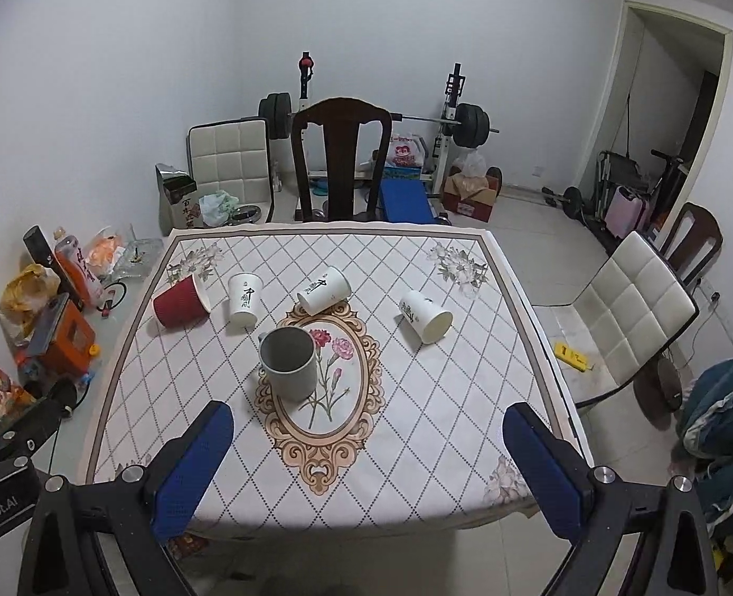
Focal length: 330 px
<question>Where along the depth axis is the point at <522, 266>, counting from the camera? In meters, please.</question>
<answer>2.0</answer>
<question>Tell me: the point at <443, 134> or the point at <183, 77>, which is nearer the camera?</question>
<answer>point at <183, 77></answer>
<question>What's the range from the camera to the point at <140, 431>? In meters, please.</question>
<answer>0.4</answer>
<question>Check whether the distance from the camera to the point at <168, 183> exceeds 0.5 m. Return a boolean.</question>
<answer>true</answer>
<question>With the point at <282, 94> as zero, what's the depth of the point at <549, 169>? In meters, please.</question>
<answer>0.8</answer>
